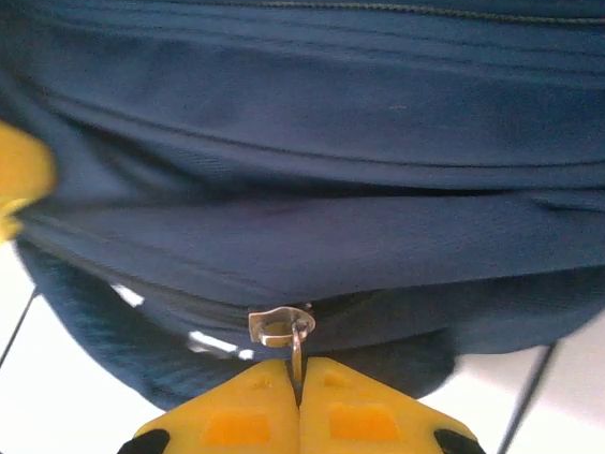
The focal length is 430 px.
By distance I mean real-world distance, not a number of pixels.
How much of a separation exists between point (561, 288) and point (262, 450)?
95mm

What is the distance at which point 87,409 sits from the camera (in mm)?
178

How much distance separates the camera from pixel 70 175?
116 mm

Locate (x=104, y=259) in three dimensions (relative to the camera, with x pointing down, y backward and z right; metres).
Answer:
(0.009, -0.114, -0.054)

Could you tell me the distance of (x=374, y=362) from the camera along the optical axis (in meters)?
0.12

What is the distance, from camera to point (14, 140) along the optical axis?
11.1cm

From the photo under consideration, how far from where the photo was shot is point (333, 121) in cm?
10.0

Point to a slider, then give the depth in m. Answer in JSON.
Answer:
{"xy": [278, 323], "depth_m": 0.099}

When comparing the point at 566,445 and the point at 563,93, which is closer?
the point at 563,93

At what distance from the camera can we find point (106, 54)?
0.378 feet

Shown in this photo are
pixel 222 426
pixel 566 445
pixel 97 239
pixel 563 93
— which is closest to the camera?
pixel 222 426

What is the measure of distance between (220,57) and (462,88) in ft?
0.19

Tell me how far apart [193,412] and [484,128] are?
8.3cm

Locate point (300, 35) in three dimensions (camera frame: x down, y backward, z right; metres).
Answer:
(-0.045, -0.099, 0.000)

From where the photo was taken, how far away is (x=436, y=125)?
3.83 inches

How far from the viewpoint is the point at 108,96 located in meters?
0.11

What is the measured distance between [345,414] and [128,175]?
0.279 ft

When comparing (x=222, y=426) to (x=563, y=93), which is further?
(x=563, y=93)
